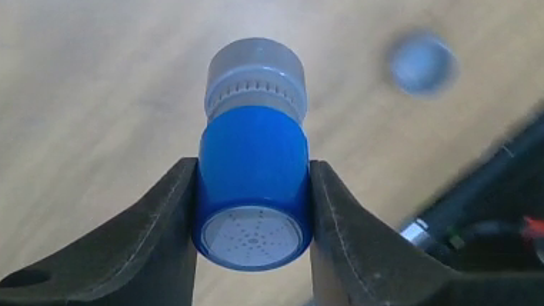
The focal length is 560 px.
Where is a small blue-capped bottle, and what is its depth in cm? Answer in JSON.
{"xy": [254, 178], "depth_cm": 12.2}
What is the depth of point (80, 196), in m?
0.32
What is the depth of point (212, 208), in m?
0.12
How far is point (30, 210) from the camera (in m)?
0.32
